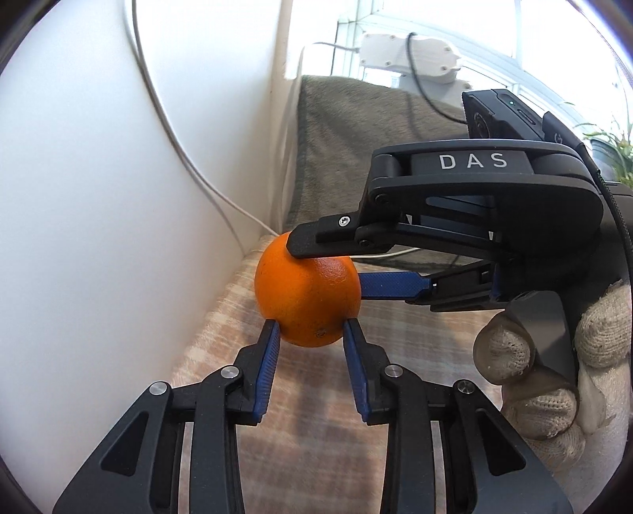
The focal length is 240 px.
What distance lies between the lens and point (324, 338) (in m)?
0.127

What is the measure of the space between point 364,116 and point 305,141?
68 millimetres

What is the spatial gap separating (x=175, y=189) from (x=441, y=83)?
276 mm

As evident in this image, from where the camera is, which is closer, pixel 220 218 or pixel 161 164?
pixel 161 164

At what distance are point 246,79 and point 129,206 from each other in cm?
14.4

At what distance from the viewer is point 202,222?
0.535 ft

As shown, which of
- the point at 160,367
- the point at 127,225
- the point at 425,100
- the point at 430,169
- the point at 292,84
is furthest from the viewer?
the point at 292,84

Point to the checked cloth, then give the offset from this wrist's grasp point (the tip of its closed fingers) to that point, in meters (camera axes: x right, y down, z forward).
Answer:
(317, 435), offset (0.004, 0.075, -0.004)

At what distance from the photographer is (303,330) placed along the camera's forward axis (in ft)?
0.400

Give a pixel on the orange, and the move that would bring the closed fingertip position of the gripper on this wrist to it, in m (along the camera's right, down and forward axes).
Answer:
(307, 291), offset (-0.002, -0.021, -0.014)

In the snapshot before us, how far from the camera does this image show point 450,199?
0.078 m

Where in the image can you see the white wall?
[99, 198]

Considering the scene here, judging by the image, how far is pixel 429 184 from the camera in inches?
2.54

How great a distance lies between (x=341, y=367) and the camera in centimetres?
17.1

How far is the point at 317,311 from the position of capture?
118mm

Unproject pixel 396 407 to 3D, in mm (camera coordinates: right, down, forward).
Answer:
(26, 44, 62)

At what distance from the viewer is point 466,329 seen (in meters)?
0.206

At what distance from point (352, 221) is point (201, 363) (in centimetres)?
14.6

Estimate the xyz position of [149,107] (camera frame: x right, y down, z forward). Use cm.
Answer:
(-8.1, -7.7, 8.2)

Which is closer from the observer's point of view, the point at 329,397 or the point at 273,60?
the point at 329,397
